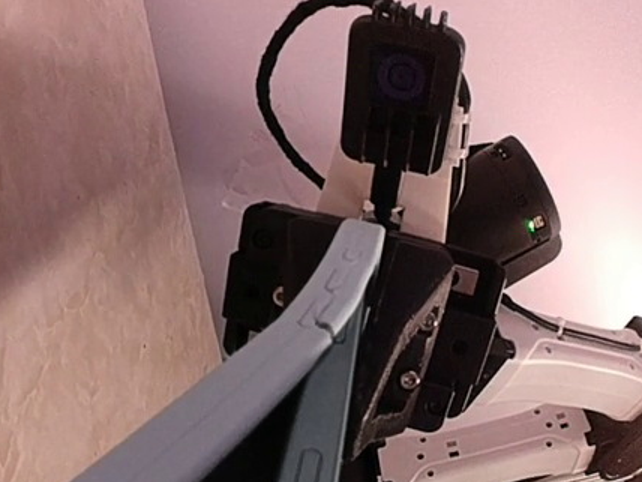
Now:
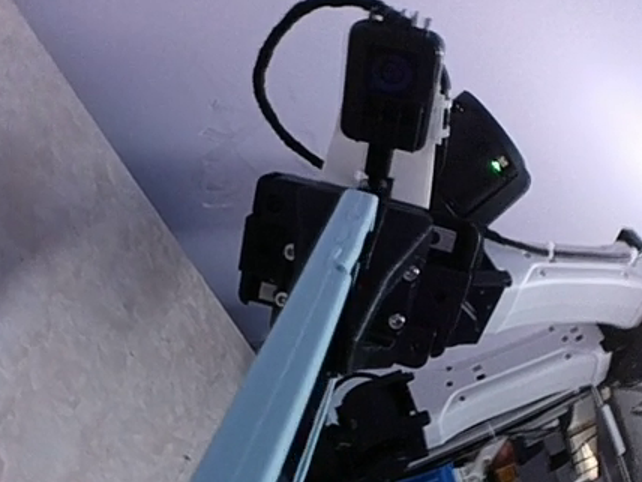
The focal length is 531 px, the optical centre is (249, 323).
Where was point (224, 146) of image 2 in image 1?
[269, 154]
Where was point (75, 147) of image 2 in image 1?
[141, 96]
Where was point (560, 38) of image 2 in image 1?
[613, 177]
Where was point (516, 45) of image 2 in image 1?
[574, 169]
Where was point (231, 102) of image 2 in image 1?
[294, 114]
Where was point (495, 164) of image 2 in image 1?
moved
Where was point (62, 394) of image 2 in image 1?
[84, 376]
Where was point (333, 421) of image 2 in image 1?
hidden
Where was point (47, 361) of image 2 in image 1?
[78, 331]
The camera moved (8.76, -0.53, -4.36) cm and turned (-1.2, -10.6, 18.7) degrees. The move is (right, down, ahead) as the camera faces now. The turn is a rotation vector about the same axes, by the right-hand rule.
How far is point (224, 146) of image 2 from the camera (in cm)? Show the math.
Same point in image 1: (269, 154)
Lens distortion: too large to triangulate
Estimated depth: about 58.5 cm
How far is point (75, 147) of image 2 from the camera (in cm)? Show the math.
Same point in image 1: (141, 96)
Lens distortion: too large to triangulate
Estimated depth: about 44.4 cm
